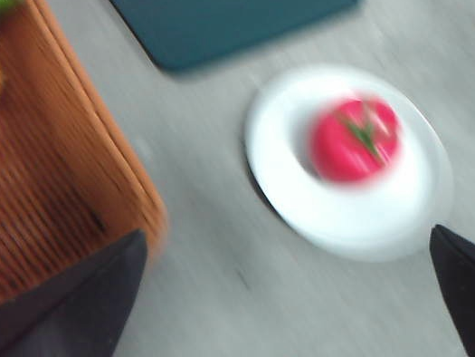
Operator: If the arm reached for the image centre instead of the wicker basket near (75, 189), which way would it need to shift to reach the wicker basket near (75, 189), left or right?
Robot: left
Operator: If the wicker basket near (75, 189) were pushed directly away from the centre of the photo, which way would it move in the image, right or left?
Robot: left
